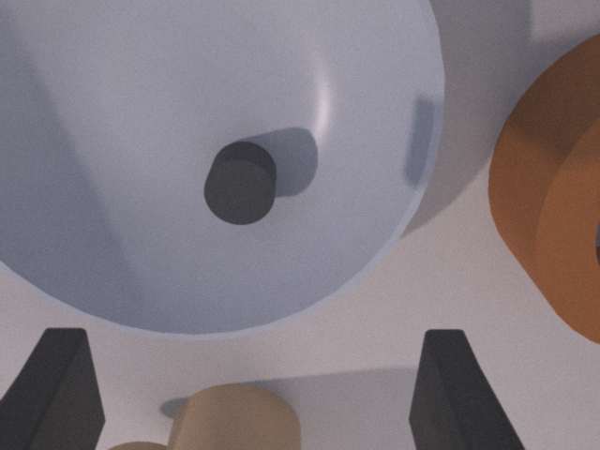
Operator: Depth of the cap at (241,184) from the viewer?
Robot: 7.3 inches
Operator: How far away from the viewer does point (45,117) sit?
Robot: 7.6 inches
Operator: So how far away from us is point (213,322) in this picture?
Robot: 7.9 inches
Operator: Say the depth of the bowl at (156,129).
Robot: 7.9 inches
